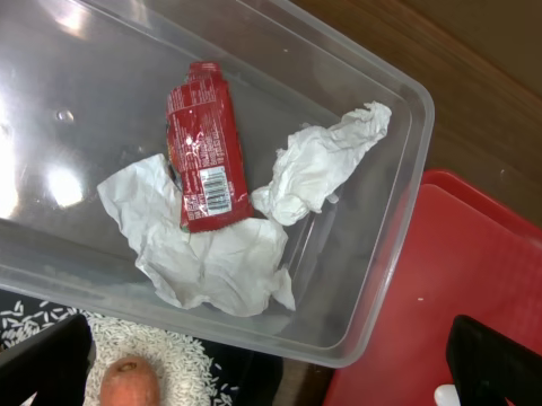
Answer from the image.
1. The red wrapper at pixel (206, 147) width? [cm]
4.9 centimetres
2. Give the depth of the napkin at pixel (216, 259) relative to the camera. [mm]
263 millimetres
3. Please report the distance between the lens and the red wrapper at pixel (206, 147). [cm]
24.9 centimetres
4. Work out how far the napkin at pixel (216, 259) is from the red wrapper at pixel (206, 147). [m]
0.080 metres
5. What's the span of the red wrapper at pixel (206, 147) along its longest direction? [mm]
117 millimetres
